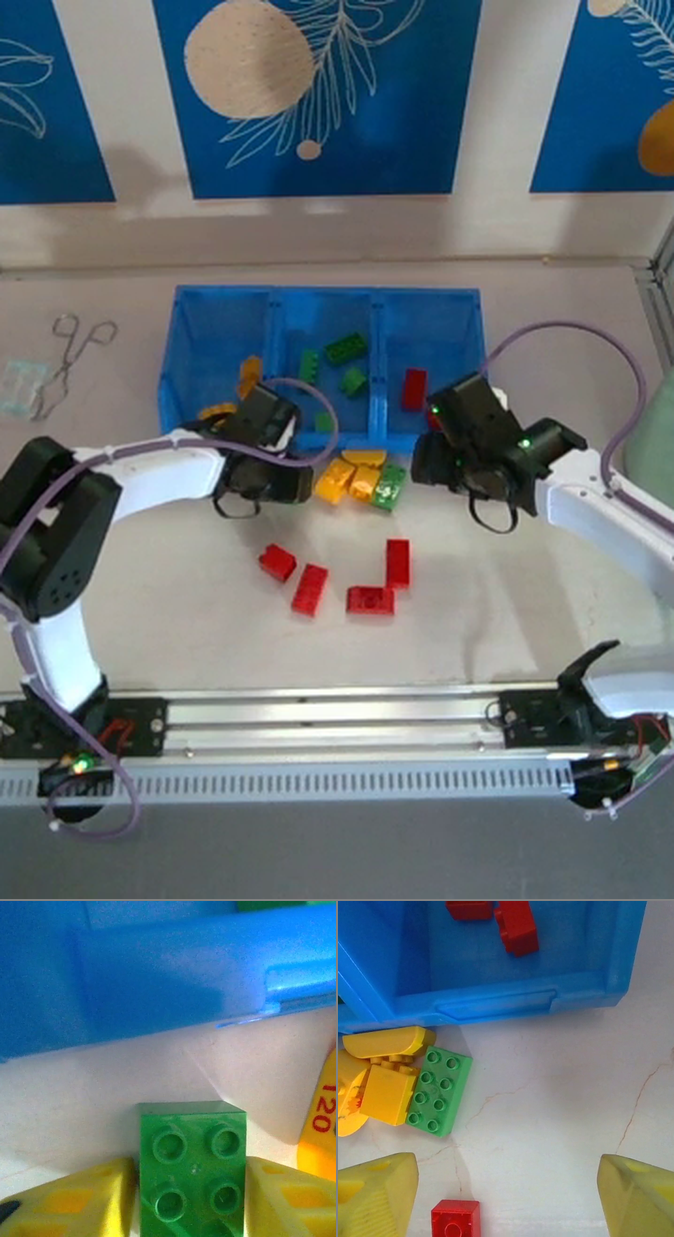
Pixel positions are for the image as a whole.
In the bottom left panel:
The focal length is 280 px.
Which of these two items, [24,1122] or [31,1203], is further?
[24,1122]

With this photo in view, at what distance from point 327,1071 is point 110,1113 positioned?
0.267ft

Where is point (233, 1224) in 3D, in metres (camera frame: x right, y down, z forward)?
(0.020, 0.048, 0.083)

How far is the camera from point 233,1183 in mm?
80

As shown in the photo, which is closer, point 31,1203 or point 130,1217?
point 31,1203

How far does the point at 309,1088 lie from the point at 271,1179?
0.048 m

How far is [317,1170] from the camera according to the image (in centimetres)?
9.4

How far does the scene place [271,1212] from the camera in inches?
2.38

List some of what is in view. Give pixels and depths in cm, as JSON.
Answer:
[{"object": "small green lego", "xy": [191, 1160], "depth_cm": 8.1}]

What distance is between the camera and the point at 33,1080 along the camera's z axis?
88 mm

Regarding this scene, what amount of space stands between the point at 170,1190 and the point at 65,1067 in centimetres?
5.0

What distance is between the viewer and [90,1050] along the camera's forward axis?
0.296 feet

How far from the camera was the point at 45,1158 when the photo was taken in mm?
90

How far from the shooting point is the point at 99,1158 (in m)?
0.093

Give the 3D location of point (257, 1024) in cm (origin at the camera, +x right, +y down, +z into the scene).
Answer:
(3.3, -1.6, 9.9)

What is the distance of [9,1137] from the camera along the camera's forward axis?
0.088 metres
